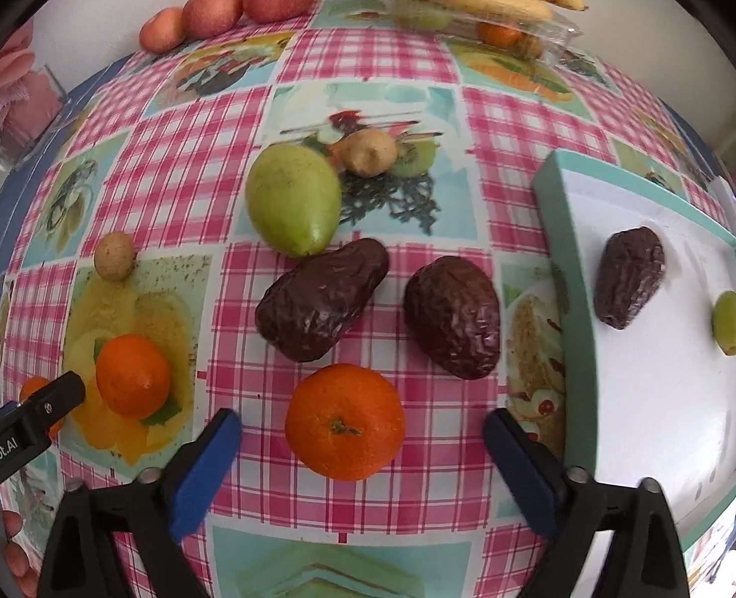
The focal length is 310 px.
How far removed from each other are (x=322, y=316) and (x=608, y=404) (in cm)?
13.9

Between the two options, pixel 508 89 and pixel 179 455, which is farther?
pixel 508 89

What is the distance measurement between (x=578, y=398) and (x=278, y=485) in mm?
126

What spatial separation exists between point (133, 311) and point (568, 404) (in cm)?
21.1

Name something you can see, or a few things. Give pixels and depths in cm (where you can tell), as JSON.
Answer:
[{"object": "white tray", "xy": [659, 407]}, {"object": "green mango", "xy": [292, 199], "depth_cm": 10.1}, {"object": "pink checked cloth", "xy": [412, 407], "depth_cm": 11.2}]

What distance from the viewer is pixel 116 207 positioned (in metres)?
0.142

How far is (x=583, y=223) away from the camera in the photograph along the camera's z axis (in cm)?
13.5

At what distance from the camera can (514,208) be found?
0.457ft

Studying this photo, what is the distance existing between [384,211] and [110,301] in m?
0.154

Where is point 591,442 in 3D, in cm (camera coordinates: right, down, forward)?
(8.4, 5.0, 8.0)

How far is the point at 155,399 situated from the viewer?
0.096 m

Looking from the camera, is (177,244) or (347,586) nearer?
(347,586)

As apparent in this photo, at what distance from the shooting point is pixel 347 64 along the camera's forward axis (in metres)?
0.170

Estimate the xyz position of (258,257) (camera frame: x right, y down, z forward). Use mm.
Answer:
(-49, -19, 130)

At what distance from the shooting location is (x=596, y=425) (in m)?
0.079

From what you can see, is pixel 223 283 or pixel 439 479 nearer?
pixel 439 479

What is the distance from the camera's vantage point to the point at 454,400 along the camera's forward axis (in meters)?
0.113

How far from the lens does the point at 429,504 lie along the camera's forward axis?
99 mm
